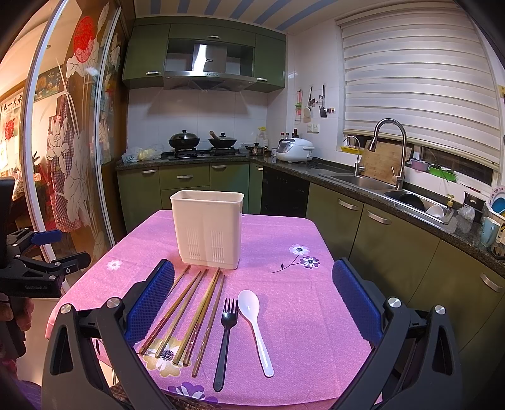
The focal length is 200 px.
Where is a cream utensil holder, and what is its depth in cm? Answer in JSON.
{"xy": [208, 229], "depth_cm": 37.4}
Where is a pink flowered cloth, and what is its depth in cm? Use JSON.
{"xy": [300, 303], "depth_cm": 31.8}
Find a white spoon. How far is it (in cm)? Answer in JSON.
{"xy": [254, 325], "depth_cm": 26.2}
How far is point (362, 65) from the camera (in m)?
1.10
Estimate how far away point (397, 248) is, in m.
0.62
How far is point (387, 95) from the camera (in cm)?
100.5
